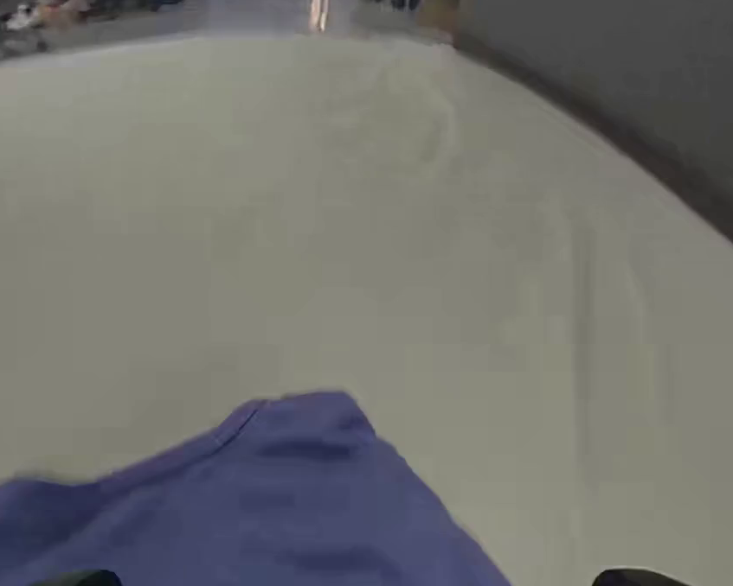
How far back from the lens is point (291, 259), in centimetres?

37.1cm.

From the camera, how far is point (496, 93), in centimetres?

About 82.7cm from the camera.

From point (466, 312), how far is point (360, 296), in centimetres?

8.0cm

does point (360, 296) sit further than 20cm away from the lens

Yes.

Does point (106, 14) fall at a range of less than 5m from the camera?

Yes.

